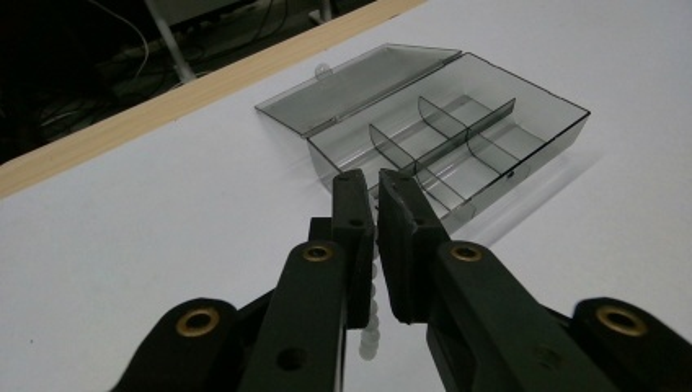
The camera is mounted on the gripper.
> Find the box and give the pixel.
x=457, y=139
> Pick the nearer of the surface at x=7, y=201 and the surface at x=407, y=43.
Pretty sure it's the surface at x=7, y=201.
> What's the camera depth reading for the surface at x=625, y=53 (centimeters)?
Roughly 37.9cm from the viewpoint.
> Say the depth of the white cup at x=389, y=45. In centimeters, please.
No white cup in view, so I can't say.
